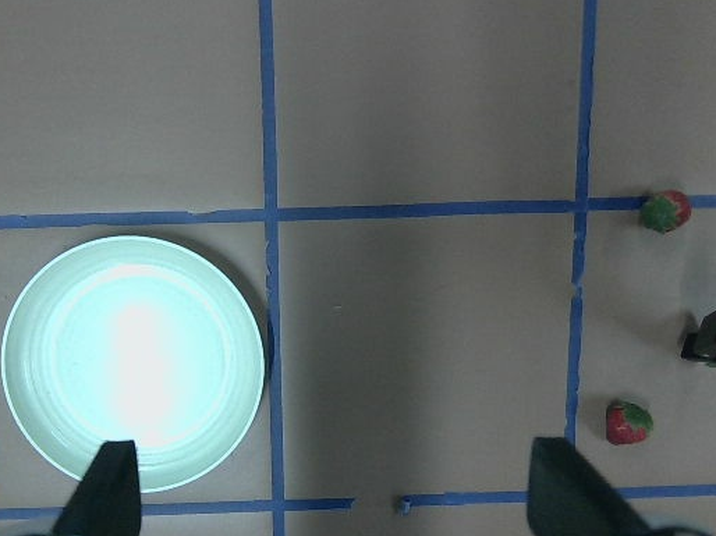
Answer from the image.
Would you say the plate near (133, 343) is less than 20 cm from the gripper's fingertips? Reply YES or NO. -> NO
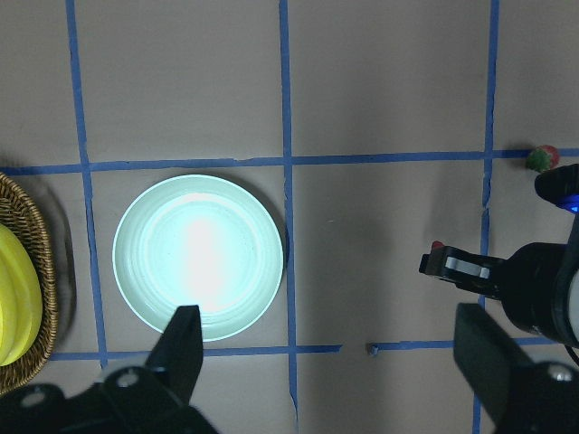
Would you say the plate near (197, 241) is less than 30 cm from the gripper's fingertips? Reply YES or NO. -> NO
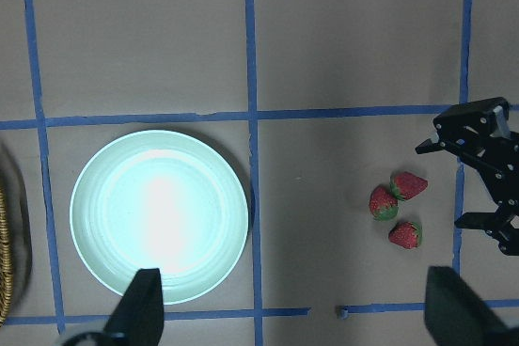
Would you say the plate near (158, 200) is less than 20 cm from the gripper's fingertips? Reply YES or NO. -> NO
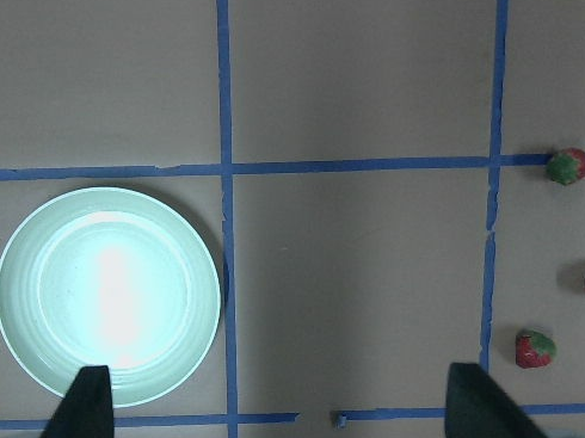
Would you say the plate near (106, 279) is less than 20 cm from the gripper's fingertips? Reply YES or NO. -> NO
